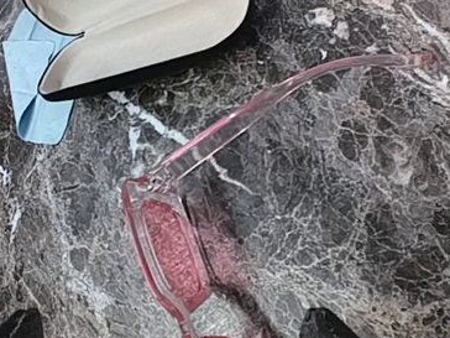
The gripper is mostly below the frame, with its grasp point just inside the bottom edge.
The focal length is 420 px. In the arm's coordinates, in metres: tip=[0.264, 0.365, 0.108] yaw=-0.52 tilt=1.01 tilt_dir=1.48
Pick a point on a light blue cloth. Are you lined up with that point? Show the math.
Light blue cloth: at (31, 46)
Spot straight below the gripper: (296, 314)
Error right in the picture ≈ -0.215 m
Error up in the picture ≈ 0.220 m
Picture right, in the arm's axes = (cos(yaw), sin(yaw)) = (cos(-0.52), sin(-0.52)) = (0.868, -0.497)
Picture up, in the arm's axes = (-sin(yaw), cos(yaw)) = (0.497, 0.868)
Move = error right * picture right + error up * picture up = -0.215 * (0.868, -0.497) + 0.220 * (0.497, 0.868) = (-0.077, 0.298) m
Target = tip + move = (0.264, 0.365) + (-0.077, 0.298) = (0.187, 0.663) m
Length of the move = sqrt((-0.077)^2 + 0.298^2) = 0.308 m
Lined up (within 0.02 m)? 0.308 >= 0.02, so no
